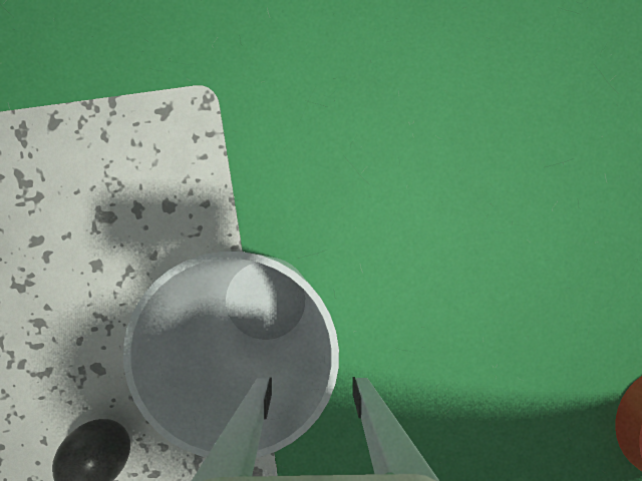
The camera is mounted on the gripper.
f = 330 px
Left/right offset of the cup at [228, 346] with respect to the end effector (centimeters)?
That's 5.3 cm to the left.
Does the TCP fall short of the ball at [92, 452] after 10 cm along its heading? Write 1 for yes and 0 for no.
0
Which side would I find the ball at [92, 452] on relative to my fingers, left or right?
My answer: left.
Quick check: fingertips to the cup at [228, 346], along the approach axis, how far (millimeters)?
It's 58 mm.
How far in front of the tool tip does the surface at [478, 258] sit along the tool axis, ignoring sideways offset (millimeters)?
Roughly 84 mm.
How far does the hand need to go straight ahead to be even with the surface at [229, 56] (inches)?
Around 3.4 in to go.
